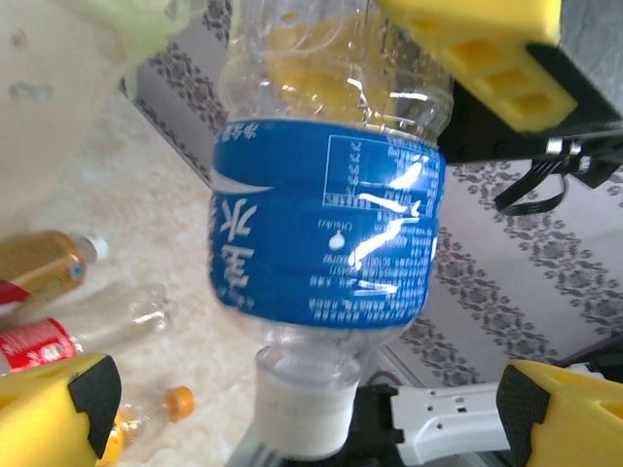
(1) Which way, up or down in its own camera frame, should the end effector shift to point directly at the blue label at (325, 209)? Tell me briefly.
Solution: Up.
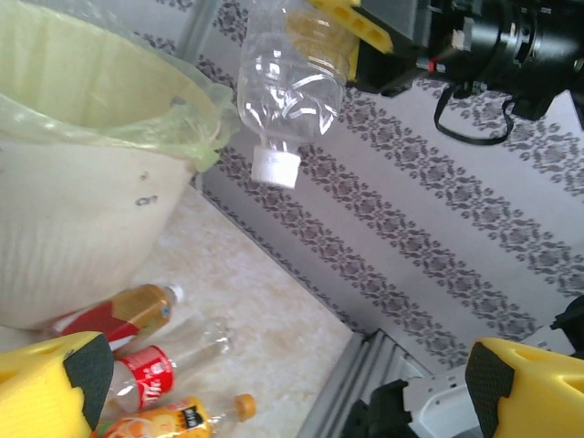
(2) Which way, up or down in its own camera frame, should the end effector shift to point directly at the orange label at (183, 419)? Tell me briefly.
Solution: Down.
